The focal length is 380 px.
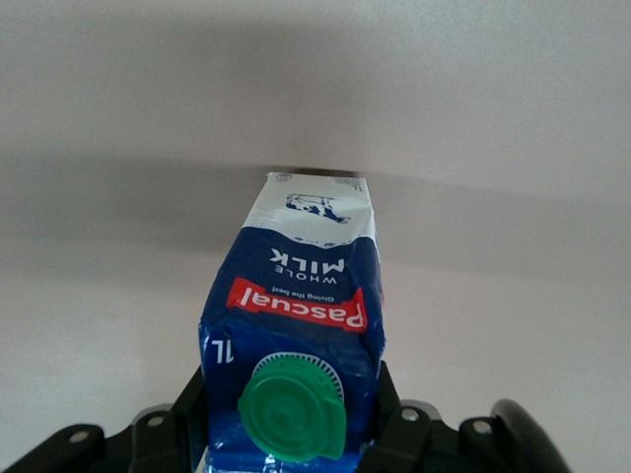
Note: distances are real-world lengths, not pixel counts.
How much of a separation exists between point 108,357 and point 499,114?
450 millimetres

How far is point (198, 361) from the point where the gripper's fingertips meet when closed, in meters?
0.289

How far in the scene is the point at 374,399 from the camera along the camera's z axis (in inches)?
4.97

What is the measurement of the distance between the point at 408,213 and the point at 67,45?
11.11 inches

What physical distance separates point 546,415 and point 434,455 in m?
0.442

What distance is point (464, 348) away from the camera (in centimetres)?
39.4

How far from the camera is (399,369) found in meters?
0.413

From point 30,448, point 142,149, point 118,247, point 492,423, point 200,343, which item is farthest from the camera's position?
point 30,448

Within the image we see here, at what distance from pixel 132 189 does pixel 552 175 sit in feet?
1.121

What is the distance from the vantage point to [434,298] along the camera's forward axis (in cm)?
36.3

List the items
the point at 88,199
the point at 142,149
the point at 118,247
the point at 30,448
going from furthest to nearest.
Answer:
1. the point at 30,448
2. the point at 118,247
3. the point at 88,199
4. the point at 142,149

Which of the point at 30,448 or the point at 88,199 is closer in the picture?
the point at 88,199

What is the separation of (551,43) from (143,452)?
1.037 feet

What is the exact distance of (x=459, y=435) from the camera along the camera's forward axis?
0.105m

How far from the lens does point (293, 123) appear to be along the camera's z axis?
287 millimetres

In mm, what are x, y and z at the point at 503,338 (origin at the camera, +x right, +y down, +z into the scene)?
(189, 102, 386)

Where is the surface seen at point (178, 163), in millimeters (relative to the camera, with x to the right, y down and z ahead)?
(-112, -60, 305)

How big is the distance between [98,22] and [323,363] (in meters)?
0.276

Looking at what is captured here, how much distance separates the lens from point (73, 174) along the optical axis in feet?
1.028

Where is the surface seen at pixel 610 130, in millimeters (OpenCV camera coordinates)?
(218, -80, 281)

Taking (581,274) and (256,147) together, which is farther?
(581,274)

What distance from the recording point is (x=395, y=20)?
251mm

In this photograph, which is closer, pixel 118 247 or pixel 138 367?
pixel 118 247

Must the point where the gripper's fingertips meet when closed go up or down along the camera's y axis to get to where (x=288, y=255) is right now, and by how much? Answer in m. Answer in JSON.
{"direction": "up", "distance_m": 0.051}

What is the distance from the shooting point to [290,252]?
0.604 feet

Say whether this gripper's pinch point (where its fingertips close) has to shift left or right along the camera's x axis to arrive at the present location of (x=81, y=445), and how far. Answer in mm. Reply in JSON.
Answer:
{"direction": "left", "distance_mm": 51}

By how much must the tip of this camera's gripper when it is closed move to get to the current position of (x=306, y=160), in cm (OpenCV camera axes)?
(0.2, -12.1, 13.7)
